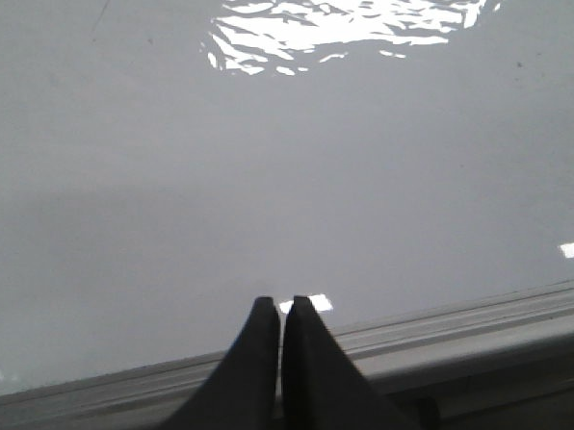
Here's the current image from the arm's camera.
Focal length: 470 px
The estimated depth of the rail located at [474, 332] from the camera is 168 mm.
The point at [64, 324] has a depth from the camera of 151 mm.
Seen from the camera, of the point at [495, 206] and the point at [186, 267] the further one is the point at [495, 206].
The point at [45, 251] appears at a camera distance of 151 mm.
The distance between the lens and the point at [336, 199] is 171 mm.
